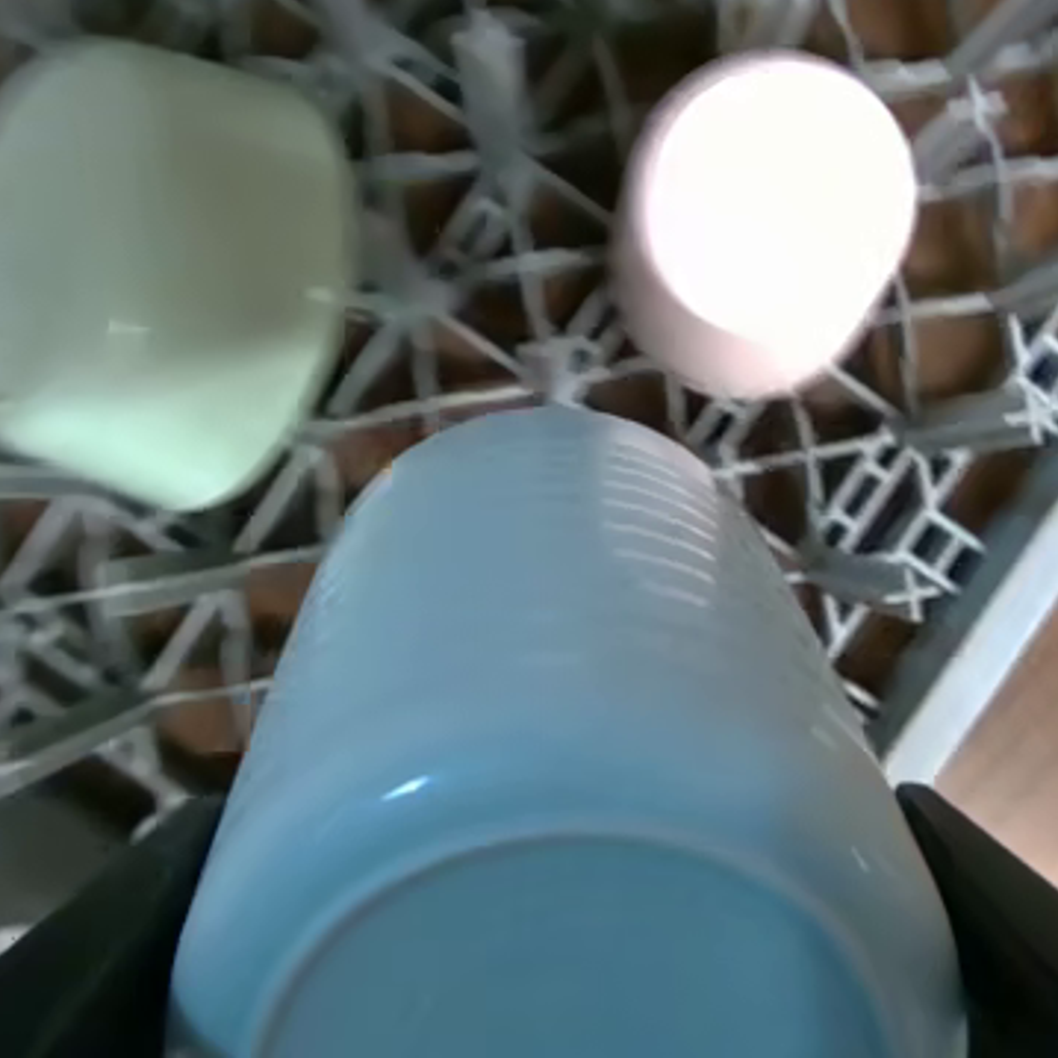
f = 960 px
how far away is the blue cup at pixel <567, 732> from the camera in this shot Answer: Approximately 7 cm
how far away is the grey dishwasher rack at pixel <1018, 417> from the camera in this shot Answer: Approximately 29 cm
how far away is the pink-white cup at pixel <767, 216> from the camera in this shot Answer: Approximately 20 cm
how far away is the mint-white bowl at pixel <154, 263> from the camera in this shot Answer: Approximately 20 cm
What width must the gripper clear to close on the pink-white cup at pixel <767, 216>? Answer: Approximately 6 cm
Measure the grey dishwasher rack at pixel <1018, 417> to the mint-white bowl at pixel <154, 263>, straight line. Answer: Approximately 24 cm
